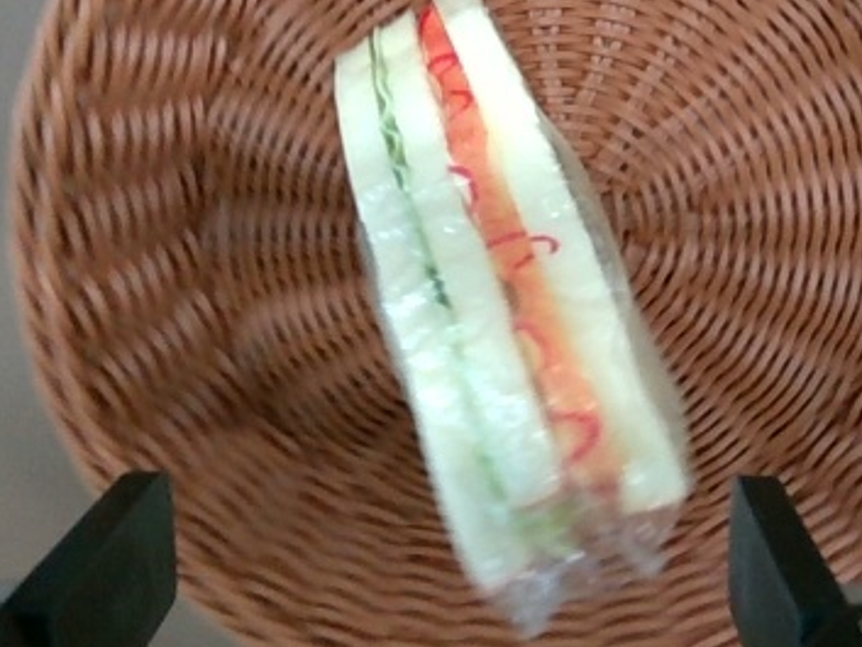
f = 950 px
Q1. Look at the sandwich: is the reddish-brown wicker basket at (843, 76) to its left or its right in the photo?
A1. right

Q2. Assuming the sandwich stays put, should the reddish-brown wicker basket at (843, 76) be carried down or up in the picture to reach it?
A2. down

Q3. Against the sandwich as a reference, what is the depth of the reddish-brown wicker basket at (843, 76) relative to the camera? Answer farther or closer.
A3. farther

